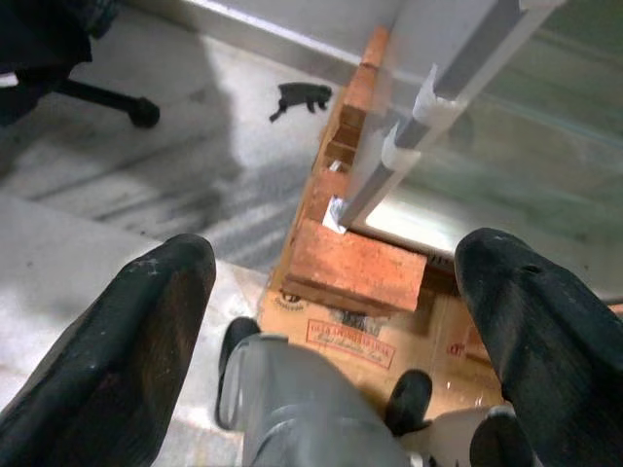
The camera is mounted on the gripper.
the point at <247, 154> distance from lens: 31.5 inches
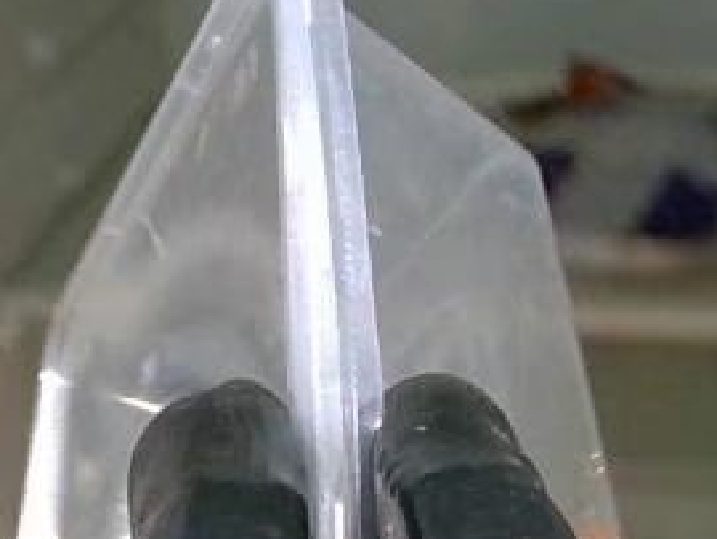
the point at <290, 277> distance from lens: 4.0 inches
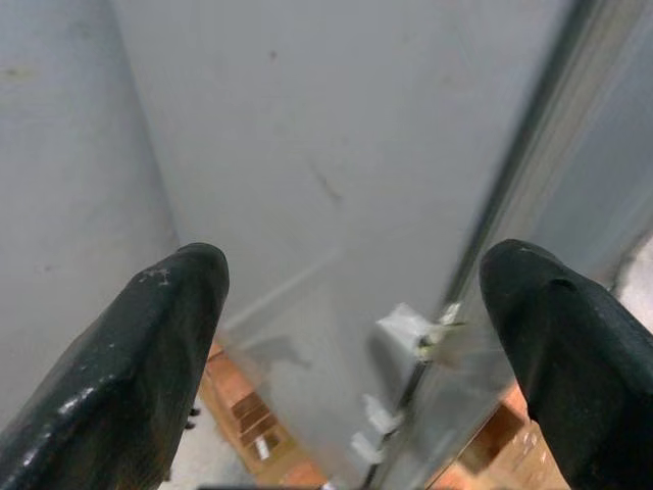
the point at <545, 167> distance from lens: 5.1 inches
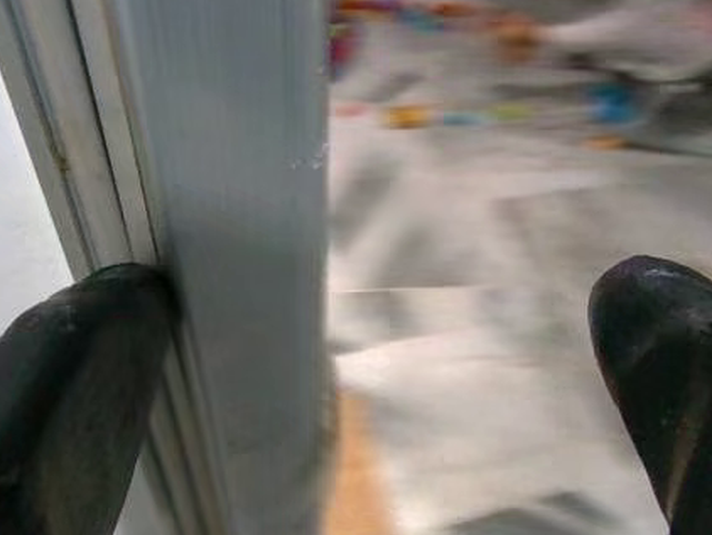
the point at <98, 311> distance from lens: 3.0 inches
